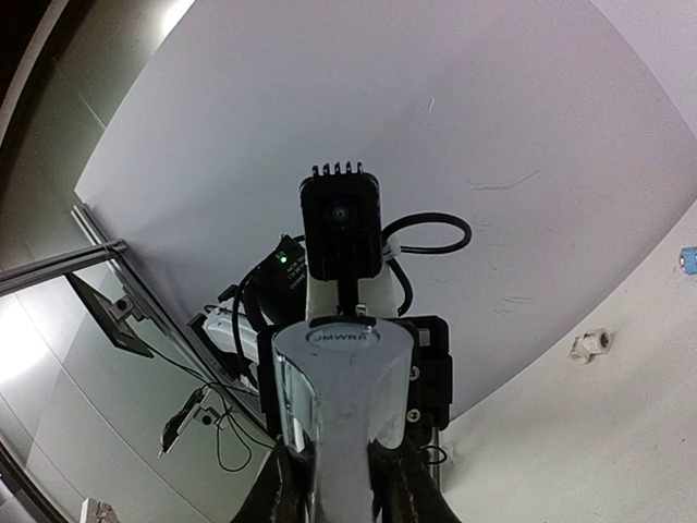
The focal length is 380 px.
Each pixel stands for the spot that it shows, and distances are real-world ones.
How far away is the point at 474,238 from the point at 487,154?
0.14 metres

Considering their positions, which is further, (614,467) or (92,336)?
(92,336)

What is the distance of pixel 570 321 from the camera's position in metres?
0.59

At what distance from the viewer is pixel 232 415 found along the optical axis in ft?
2.74

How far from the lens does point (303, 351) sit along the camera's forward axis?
0.07 metres

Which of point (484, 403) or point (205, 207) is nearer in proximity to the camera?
point (484, 403)

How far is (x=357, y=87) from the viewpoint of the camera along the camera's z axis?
1.923 ft

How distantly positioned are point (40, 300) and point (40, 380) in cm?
56.3

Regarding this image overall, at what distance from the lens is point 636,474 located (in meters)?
0.26

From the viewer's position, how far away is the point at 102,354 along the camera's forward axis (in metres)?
1.37

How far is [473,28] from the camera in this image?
0.52 m

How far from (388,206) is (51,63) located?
5.222ft

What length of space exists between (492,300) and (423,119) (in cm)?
32.9

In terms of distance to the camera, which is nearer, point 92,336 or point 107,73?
point 107,73

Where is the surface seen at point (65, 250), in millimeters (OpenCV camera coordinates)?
(-1149, -51, 1281)

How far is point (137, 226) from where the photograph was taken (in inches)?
29.31

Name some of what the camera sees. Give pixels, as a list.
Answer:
- blue faucet (688, 260)

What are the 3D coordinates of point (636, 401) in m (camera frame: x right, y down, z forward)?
(0.359, 0.169, 0.335)
